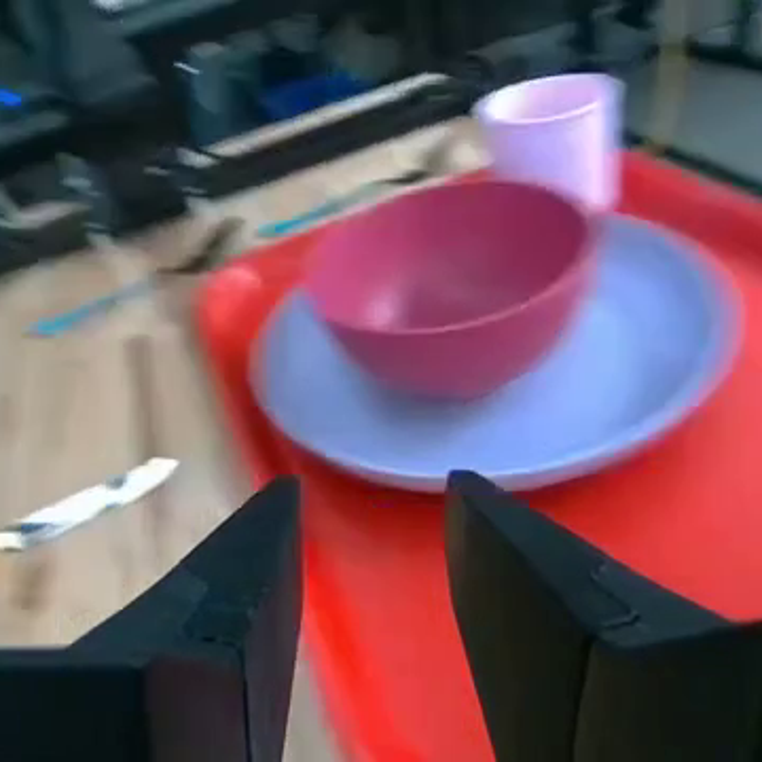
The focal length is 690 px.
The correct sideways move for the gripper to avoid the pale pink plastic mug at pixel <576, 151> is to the left.
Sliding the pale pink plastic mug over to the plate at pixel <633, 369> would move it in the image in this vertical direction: down.
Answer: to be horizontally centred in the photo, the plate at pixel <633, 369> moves left.
